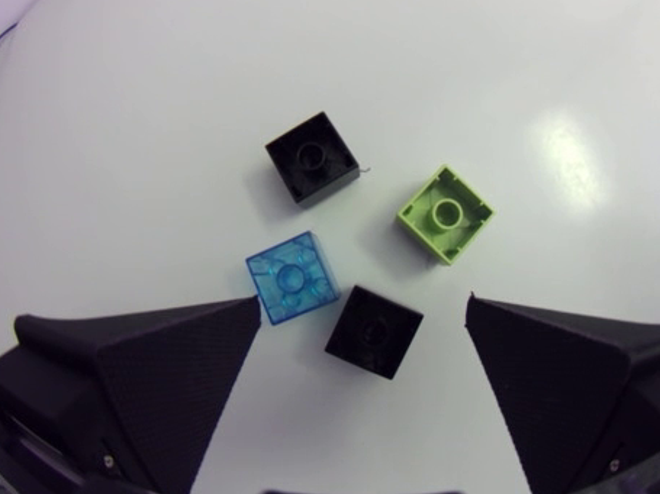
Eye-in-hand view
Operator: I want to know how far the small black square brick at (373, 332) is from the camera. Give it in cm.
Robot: I'd estimate 13.6 cm.
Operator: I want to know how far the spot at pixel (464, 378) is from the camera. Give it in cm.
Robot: I'd estimate 14.6 cm.
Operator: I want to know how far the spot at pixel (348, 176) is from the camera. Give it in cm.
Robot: I'd estimate 14.2 cm.
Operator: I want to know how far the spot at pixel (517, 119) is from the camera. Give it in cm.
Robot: I'd estimate 14.9 cm.
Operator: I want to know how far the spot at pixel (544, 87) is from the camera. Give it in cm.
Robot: I'd estimate 14.7 cm.
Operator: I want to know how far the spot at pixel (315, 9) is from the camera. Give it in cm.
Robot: I'd estimate 16.8 cm.
